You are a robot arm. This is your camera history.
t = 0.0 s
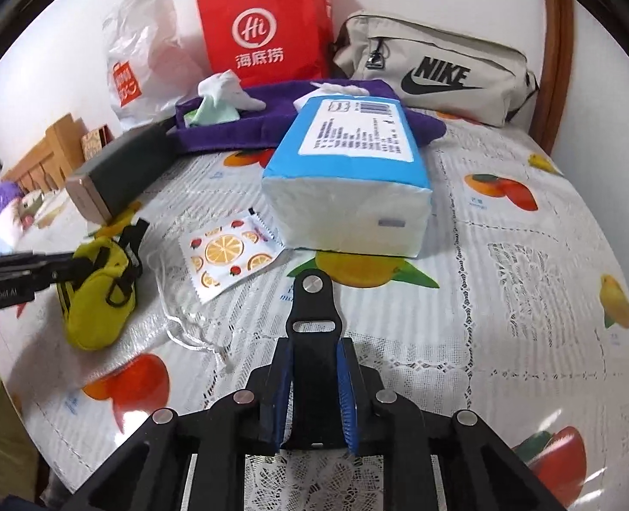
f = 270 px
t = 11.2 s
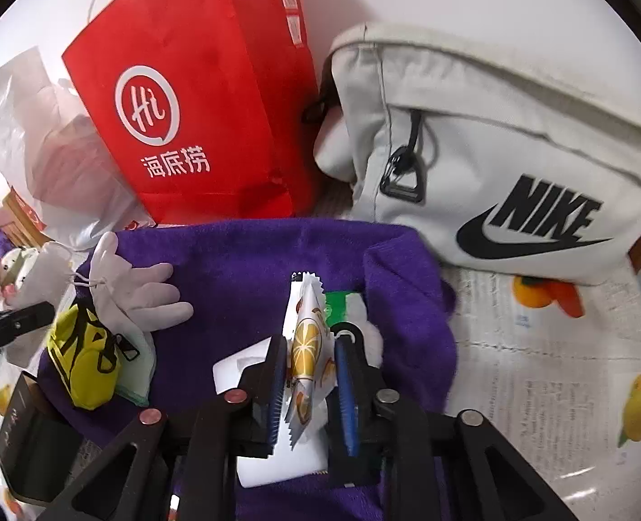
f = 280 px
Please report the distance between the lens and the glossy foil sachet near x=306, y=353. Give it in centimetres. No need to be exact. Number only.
10

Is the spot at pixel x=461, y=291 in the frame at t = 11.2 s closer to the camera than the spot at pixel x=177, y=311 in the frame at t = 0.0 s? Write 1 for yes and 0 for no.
0

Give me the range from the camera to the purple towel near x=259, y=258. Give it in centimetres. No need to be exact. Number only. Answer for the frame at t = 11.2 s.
24

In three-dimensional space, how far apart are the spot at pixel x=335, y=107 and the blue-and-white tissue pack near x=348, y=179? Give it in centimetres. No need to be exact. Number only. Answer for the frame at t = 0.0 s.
11

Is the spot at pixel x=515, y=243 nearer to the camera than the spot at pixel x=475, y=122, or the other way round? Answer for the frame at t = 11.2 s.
spot at pixel x=475, y=122

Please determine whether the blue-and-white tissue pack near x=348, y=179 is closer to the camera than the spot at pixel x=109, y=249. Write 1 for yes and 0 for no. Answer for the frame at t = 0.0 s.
1

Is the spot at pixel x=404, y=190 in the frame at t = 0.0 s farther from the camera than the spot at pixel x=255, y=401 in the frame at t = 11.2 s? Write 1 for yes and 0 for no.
1

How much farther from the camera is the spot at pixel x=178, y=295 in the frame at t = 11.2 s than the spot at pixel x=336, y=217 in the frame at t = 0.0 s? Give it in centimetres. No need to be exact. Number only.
8

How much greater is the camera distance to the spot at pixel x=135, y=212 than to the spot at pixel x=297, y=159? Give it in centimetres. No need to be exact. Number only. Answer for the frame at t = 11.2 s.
9

